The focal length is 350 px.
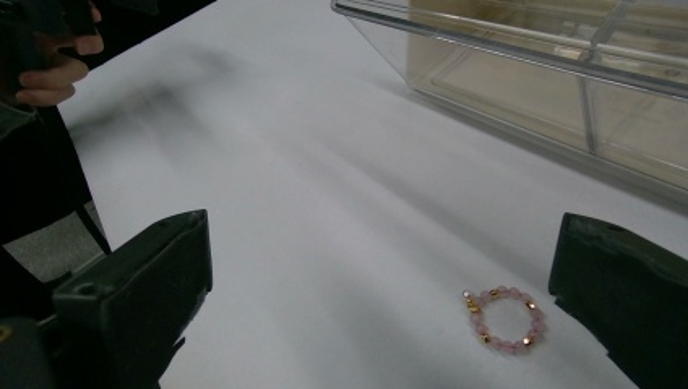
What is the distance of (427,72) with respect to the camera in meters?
0.225

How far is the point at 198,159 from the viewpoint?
0.917 feet

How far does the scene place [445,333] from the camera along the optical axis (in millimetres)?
148

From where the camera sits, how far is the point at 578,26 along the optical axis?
241 mm

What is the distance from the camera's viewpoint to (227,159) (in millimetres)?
268

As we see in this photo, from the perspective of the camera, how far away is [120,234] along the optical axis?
9.76 inches

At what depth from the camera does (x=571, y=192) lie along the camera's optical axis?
0.561 ft

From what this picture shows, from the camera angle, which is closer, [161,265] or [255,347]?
[161,265]

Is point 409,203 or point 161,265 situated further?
point 409,203

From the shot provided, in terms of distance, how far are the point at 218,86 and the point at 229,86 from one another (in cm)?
1.5

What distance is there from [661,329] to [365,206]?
14.8 cm

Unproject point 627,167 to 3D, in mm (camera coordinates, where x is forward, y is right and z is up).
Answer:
(171, 139, 13)

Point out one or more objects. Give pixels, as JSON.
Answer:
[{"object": "drawer box", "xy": [568, 81]}]

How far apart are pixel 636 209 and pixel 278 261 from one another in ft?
0.574

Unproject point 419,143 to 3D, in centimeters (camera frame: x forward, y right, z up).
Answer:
(22.2, 4.8, 3.2)

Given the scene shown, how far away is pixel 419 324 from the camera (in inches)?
6.02

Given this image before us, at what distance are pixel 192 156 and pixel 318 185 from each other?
0.125m

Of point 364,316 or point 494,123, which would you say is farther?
point 494,123
